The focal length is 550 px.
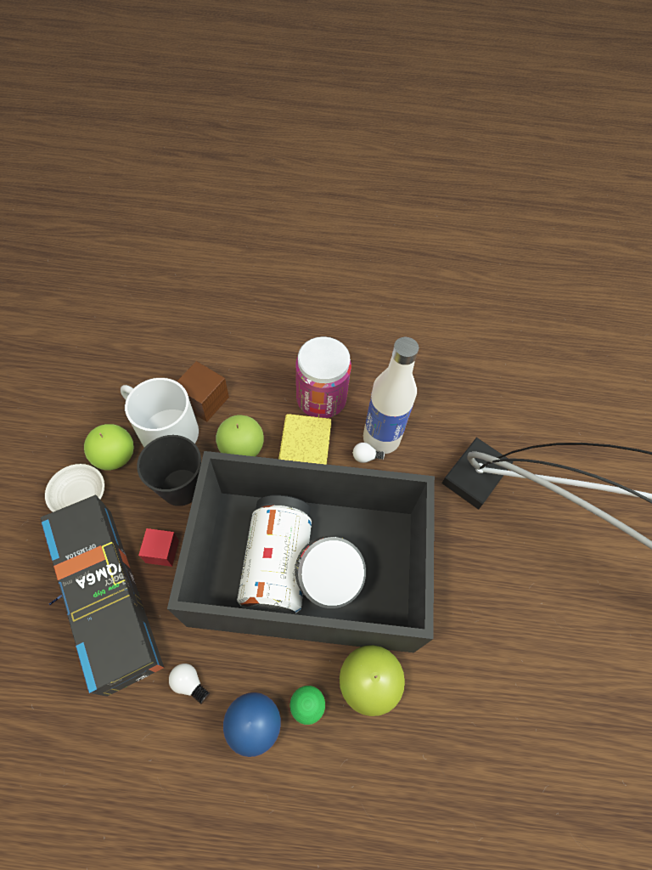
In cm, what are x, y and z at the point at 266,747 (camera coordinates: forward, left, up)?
(61.8, 6.7, -35.2)

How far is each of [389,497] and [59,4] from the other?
1.624 meters

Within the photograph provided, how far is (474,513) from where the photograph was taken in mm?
812

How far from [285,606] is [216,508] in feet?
0.625

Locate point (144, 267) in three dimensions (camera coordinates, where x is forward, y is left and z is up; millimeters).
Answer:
(1021, 338, 313)

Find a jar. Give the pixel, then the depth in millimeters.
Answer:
(323, 377), 781 millimeters

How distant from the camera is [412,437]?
870 millimetres

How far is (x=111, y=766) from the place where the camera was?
2.108ft

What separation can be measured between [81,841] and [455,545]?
0.572 metres

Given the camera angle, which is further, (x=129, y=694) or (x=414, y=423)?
(x=414, y=423)

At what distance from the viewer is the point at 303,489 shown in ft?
2.512

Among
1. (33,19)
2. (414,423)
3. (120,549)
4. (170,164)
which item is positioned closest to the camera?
(120,549)

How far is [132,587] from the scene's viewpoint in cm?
71.3

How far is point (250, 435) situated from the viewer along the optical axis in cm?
79.3

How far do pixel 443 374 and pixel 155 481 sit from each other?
497 mm

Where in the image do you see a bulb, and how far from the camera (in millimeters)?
(366, 453), 821 millimeters

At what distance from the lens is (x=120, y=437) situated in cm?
78.7

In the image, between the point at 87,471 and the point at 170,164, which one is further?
the point at 170,164

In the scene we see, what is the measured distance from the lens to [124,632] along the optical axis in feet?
2.132
